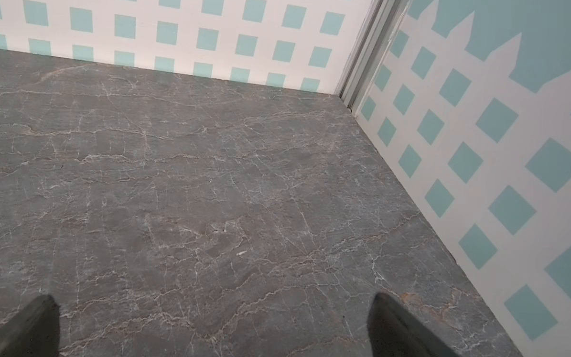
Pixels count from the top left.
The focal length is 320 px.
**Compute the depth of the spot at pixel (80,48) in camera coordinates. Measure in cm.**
39.9

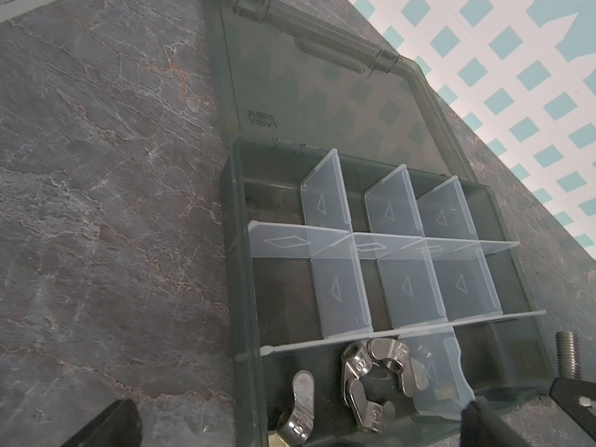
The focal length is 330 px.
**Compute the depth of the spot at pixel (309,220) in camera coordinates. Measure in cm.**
26.8

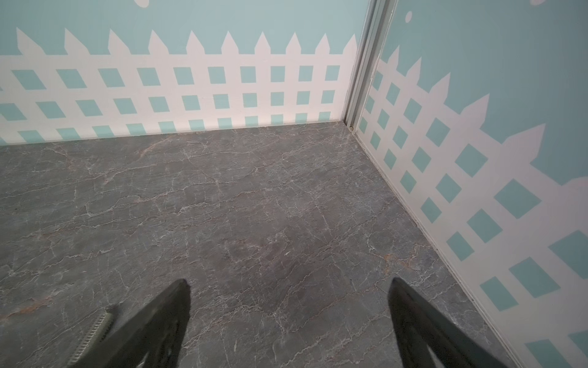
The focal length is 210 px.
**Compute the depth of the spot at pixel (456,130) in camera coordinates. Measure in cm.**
27.9

